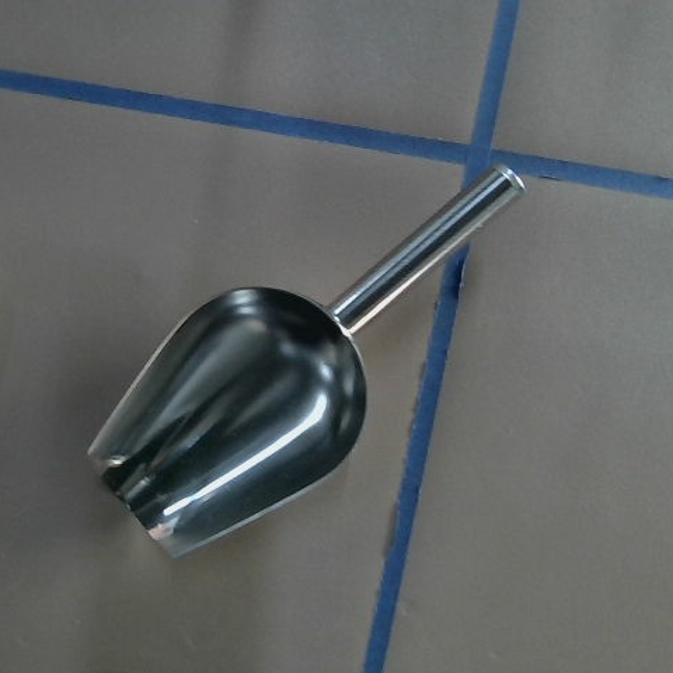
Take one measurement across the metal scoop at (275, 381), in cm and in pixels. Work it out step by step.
True size: about 21.4 cm
Edges: (119, 499), (469, 236)
Size in the image = sqrt((469 - 119)^2 + (499 - 236)^2) = 438 px
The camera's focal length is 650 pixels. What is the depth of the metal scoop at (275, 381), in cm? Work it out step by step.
Depth = focal length * true size / size in the image = 650 * 21.4 / 438 = 31.8 cm
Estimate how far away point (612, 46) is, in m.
0.320
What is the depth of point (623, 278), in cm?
32.0
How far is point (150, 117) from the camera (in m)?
0.338
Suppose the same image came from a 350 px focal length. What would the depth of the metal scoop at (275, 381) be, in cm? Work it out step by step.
Depth = focal length * true size / size in the image = 350 * 21.4 / 438 = 17.1 cm
